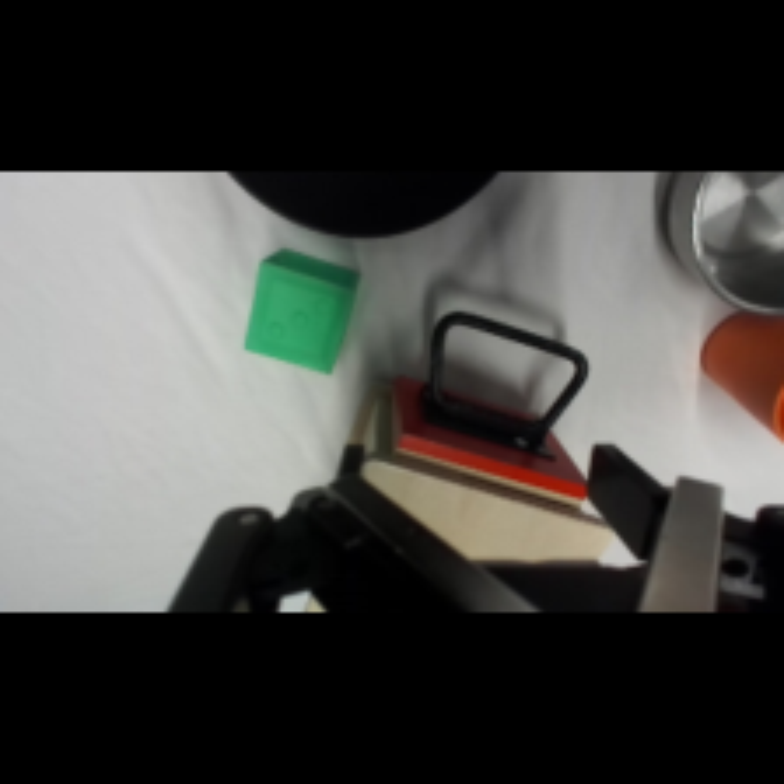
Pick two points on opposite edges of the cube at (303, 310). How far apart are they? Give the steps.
Real size ≈ 5.5 cm
Endpoints: (258, 297), (348, 324)
Apparent size = √((348 - 258)² + (324 - 297)²) = 94 px
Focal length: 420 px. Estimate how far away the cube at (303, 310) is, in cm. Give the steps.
Distance = focal length · real size / apparent size = 420 · 5.5 / 94 = 24.6 cm
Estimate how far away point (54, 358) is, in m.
0.31
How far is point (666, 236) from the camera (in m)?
0.28
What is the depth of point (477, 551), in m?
0.25
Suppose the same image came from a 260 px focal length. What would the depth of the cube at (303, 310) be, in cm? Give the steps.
Distance = focal length · real size / apparent size = 260 · 5.5 / 94 = 15.2 cm
